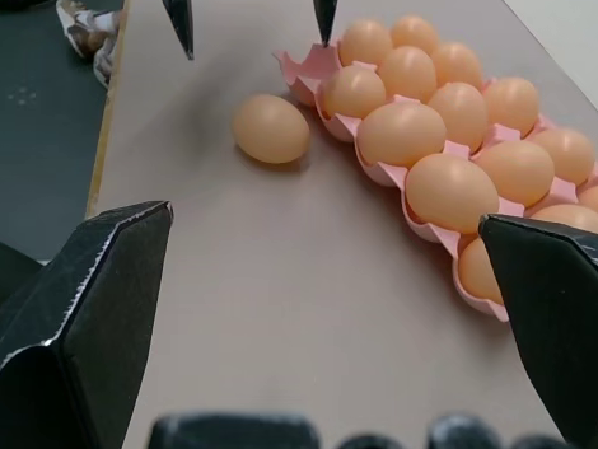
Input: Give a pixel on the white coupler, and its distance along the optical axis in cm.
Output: can't see any white coupler
Input: In this picture, how far from the camera is the spot at pixel (569, 319) (cm)?
Output: around 7.4 cm
Input: Is it the case that the spot at pixel (191, 155) lies farther from the camera than the spot at pixel (484, 307)?
Output: yes
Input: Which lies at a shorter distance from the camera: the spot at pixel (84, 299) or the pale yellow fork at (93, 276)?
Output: not in view
